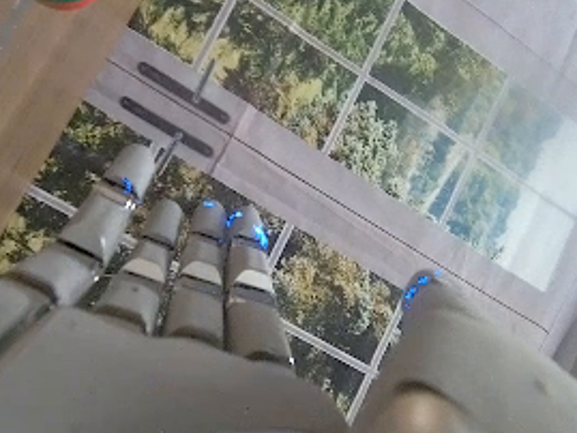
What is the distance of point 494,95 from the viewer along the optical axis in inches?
27.89

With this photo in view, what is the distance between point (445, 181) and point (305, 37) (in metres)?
0.27

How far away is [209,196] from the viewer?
0.62 metres

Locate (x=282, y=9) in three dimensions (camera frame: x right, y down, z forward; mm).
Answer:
(-10, -252, 635)

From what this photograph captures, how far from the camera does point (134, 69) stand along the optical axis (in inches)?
23.15

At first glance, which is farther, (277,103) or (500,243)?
(500,243)

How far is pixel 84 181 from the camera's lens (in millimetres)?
575

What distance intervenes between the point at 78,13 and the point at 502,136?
1.907 feet

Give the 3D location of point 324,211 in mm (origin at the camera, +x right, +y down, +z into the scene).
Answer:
(48, -7, 654)

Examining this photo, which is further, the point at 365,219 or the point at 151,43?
the point at 365,219

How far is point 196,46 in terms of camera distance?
1.993 ft

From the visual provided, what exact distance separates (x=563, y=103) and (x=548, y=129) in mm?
44

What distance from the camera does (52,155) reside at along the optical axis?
0.57 m

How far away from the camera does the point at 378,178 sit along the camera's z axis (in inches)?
26.45

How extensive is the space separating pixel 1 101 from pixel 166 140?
242 mm

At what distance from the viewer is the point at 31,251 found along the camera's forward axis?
0.56 metres

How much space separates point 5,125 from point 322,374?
474 millimetres

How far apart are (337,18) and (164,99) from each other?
25.5 centimetres

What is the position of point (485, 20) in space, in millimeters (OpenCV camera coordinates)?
(283, -261, 703)

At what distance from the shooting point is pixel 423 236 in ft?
2.26

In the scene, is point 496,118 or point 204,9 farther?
point 496,118
